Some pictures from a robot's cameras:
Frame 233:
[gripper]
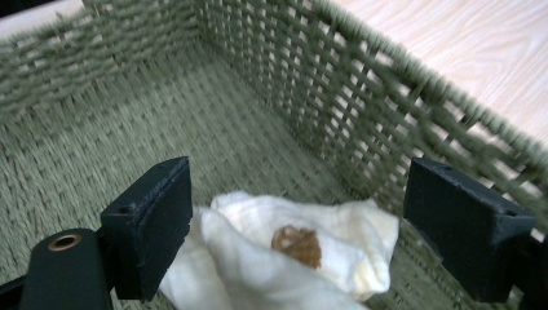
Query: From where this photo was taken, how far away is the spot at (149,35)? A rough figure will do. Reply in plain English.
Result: Around 10in.
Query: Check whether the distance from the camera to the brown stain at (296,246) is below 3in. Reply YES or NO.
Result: NO
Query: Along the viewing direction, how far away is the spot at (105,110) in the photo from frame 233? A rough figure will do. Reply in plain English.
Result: Roughly 10in.
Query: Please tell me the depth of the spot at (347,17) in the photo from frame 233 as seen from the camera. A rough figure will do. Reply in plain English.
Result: That's 5in.
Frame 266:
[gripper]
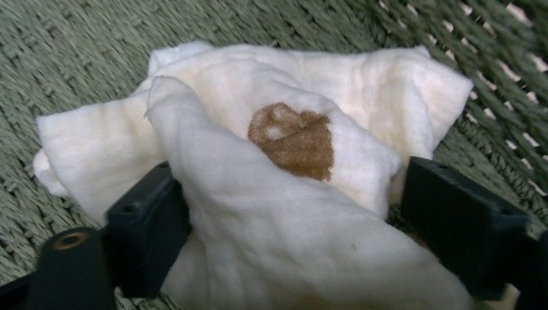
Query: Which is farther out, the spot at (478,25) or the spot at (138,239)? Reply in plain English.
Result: The spot at (478,25) is farther.
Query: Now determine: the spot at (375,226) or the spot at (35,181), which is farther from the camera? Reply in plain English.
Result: The more distant is the spot at (35,181).
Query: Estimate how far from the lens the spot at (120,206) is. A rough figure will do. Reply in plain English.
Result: Estimated at 3in.
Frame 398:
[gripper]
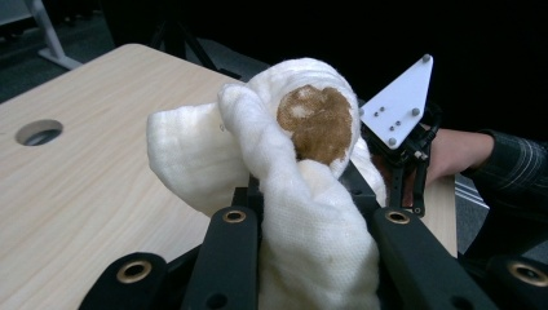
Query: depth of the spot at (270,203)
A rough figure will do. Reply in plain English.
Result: The spot at (270,203) sits about 3in away.
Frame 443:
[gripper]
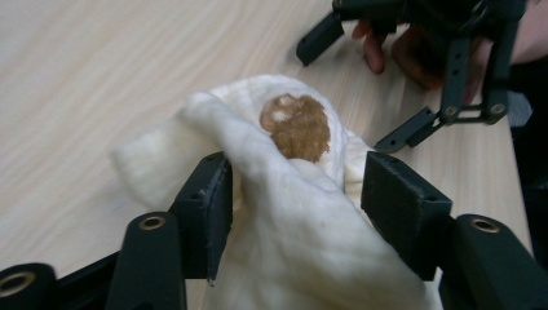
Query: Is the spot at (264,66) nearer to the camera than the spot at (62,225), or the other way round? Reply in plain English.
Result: The spot at (62,225), I think.
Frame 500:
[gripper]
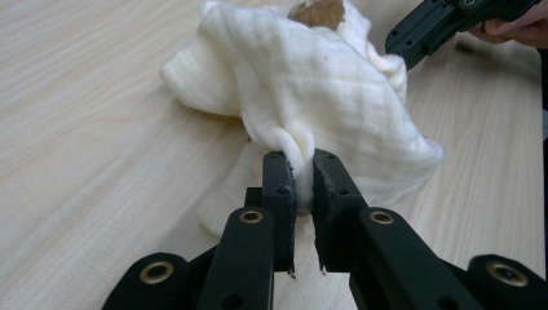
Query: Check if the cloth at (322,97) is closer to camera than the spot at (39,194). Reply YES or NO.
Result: YES
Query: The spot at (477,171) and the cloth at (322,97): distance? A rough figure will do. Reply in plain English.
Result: approx 6in
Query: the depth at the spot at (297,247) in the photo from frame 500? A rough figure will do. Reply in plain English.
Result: About 5in.
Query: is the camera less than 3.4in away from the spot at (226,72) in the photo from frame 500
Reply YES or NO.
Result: NO
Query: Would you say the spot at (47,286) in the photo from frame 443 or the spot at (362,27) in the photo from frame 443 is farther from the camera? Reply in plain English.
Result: the spot at (362,27) in the photo from frame 443
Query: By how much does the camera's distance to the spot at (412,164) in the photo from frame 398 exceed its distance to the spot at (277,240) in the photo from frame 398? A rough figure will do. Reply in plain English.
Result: I'd say 9in.
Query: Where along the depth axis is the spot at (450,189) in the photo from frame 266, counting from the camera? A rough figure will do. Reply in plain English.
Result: Roughly 3in.
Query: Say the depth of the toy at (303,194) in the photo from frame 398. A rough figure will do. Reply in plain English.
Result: Estimated at 3in.
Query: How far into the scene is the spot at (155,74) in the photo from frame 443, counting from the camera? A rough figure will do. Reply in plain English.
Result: Looks like 8in.
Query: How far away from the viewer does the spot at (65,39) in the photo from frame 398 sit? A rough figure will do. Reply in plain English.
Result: 69in from the camera.
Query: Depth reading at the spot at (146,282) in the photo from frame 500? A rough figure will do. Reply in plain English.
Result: That's 2in.
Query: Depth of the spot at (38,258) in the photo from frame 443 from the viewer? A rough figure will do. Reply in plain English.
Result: The depth is 5in.
